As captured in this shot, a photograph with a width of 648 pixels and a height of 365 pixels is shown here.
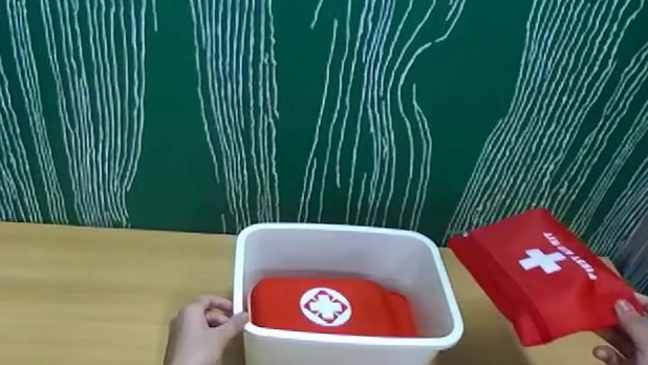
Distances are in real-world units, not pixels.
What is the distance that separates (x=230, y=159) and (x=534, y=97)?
452 mm

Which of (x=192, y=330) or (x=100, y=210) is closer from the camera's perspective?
(x=192, y=330)

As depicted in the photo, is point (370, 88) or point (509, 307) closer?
point (509, 307)

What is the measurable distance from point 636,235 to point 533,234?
401 millimetres

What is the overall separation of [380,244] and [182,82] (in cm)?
37.2

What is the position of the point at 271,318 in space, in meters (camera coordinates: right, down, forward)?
(-0.069, 0.178, 0.714)

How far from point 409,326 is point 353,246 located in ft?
0.452

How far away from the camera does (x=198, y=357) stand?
1.830ft

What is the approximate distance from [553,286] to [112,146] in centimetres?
64.1

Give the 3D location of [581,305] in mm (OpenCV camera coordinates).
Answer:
(266, 129, 622)

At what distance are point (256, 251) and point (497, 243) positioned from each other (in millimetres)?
313

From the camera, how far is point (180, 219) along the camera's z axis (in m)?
0.947

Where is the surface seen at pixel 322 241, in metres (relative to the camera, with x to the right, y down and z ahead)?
(-0.003, 0.085, 0.807)

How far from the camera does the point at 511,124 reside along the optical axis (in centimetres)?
87.6

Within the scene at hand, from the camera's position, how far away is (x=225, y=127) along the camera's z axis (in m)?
0.839

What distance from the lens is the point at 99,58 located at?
754mm

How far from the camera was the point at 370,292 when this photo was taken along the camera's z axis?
0.800 m

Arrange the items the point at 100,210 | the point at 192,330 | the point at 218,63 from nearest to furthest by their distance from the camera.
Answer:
the point at 192,330 → the point at 218,63 → the point at 100,210

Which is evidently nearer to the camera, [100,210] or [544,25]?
[544,25]

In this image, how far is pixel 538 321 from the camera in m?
0.607

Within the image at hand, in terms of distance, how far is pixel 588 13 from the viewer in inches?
30.55

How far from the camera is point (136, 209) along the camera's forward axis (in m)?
0.933

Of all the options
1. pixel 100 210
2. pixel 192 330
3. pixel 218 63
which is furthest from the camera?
pixel 100 210
